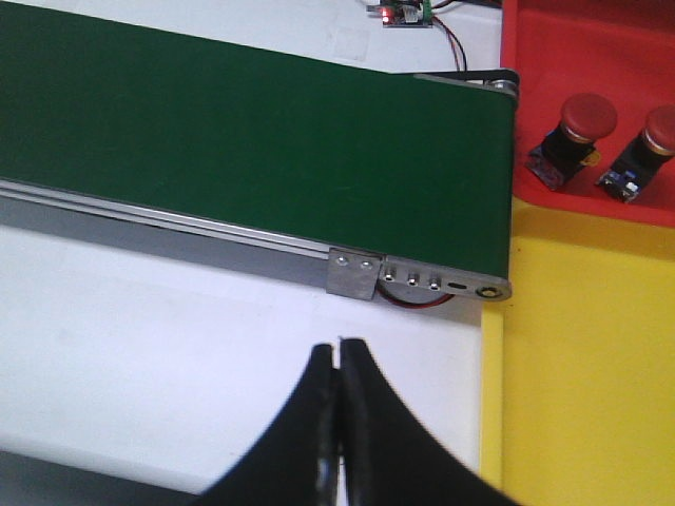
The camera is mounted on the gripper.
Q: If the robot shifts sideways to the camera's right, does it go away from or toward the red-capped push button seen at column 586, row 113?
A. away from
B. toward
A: B
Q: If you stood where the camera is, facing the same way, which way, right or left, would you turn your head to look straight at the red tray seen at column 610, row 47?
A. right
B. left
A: A
